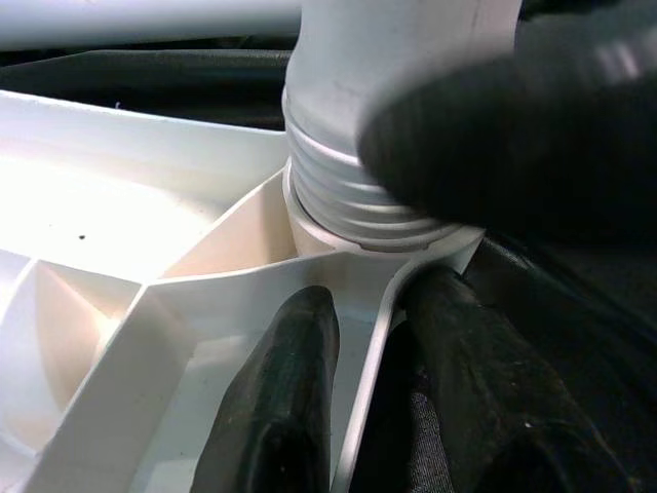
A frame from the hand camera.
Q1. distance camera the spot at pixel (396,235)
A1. 0.085 m

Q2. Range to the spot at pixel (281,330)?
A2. 0.074 m

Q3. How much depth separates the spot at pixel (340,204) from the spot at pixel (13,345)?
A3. 0.028 m

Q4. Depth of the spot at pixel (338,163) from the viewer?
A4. 0.075 m

